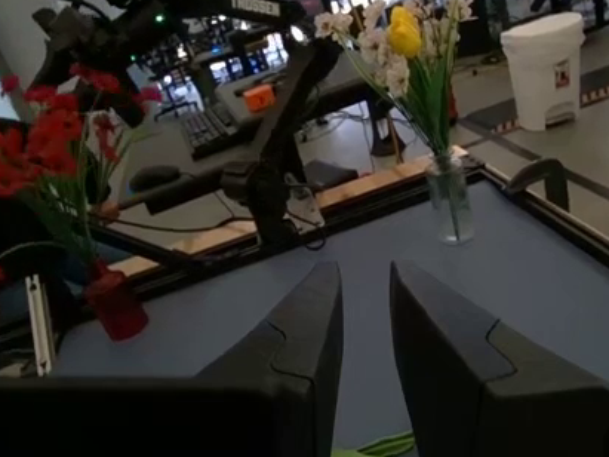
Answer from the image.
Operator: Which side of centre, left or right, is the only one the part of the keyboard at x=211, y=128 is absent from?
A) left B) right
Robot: B)
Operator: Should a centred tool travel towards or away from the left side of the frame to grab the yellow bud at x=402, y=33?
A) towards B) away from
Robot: B)
